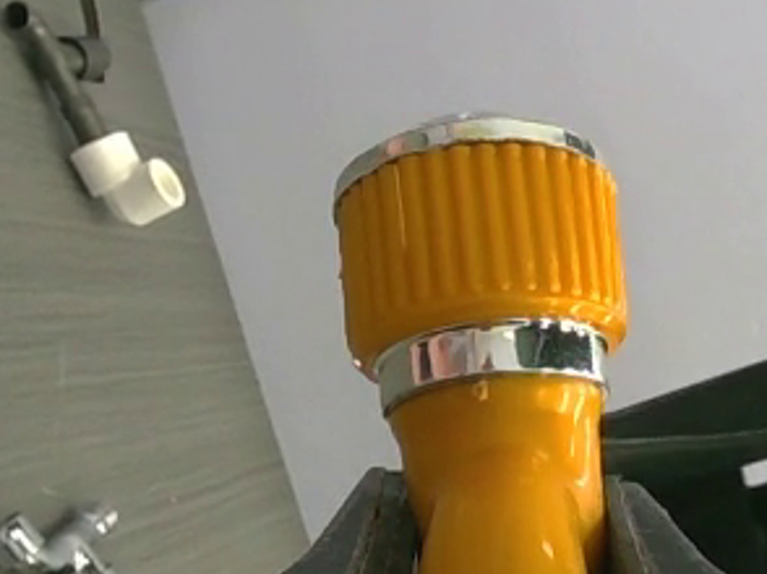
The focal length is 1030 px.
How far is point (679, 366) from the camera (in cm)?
78.7
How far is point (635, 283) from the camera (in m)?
0.79
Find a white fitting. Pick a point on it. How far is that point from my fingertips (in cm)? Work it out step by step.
Where the fingertips would meet: at (511, 494), depth ≈ 14.9 cm
White fitting: at (142, 191), depth ≈ 64.2 cm
Ahead = object depth − fingertip depth = 64.2 − 14.9 = 49.3 cm
Right of the fingertips ≈ -24.4 cm
Down from the fingertips ≈ -12.9 cm
Total distance = √(ahead² + right² + down²) = √(49.3² + (-24.4)² + (-12.9)²) = 56.5 cm
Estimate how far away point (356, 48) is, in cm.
83.1
